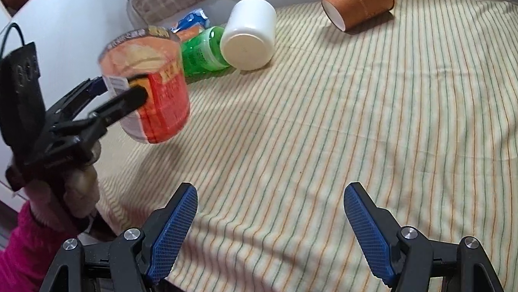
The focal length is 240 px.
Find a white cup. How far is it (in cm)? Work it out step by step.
Position in the image: (248, 38)
Opposite edges: (223, 33), (275, 35)
Size in the image = √((275 - 223)² + (35 - 33)²) = 52 px
Real size ≈ 6.4 cm
Distance from the camera = focal length · real size / size in the image = 240 · 6.4 / 52 = 29.5 cm
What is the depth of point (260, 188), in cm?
20.2
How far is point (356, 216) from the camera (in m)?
0.096
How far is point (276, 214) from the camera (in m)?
0.180
